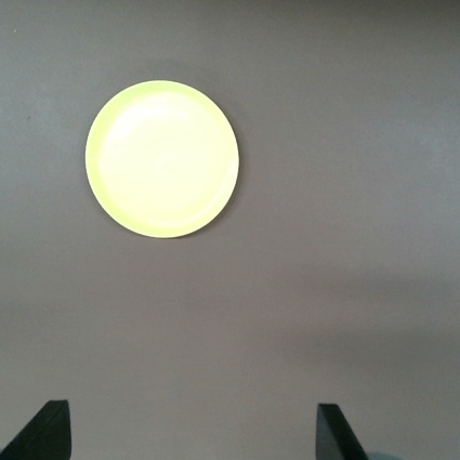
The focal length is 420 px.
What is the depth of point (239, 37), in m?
0.498
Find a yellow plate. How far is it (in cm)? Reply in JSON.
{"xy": [161, 146], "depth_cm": 51.5}
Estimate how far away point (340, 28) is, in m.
0.494
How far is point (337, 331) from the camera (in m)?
0.560
